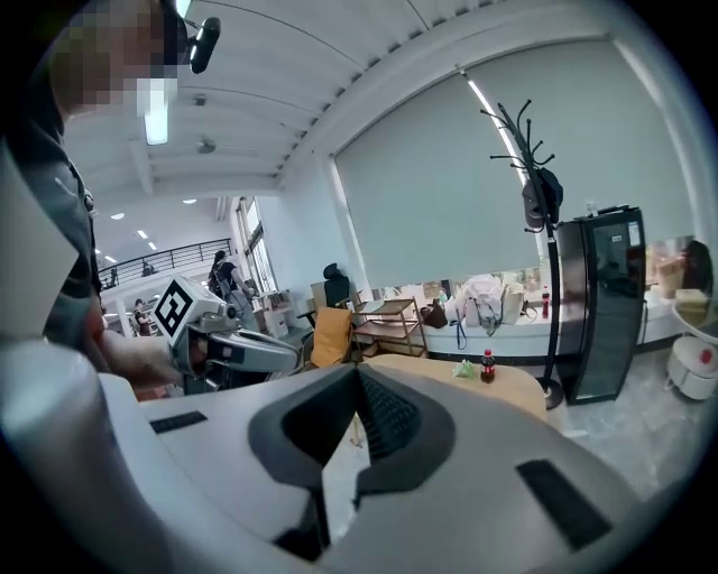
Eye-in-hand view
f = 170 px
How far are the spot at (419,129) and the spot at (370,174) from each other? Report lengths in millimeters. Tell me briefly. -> A string stretched from the spot at (419,129) to the spot at (370,174) would measure 680 mm.
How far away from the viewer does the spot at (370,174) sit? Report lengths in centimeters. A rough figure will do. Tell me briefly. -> In this image, the depth of the spot at (370,174) is roughly 168 cm.
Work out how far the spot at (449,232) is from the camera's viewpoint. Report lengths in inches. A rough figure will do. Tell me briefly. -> The distance between the lens and the spot at (449,232) is 53 in.
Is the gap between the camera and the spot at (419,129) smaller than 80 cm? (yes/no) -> no
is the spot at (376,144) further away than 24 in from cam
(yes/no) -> yes
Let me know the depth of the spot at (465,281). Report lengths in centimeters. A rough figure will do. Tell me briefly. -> The estimated depth of the spot at (465,281) from the camera is 144 cm.
